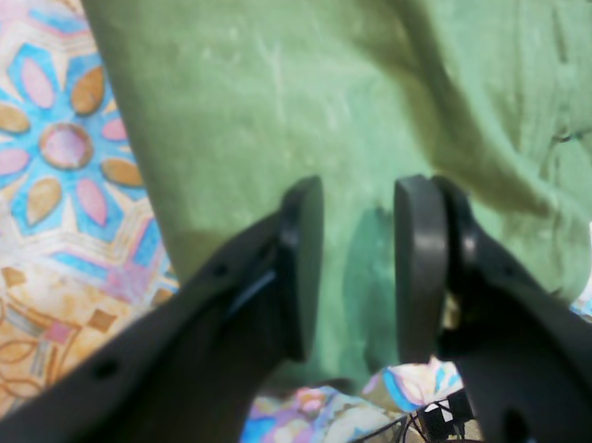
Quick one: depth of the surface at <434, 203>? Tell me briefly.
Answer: It's roughly 9.1 cm from the lens.
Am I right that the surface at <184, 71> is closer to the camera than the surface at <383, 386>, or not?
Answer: yes
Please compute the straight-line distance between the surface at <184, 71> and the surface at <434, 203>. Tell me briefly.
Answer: ~9.9 cm
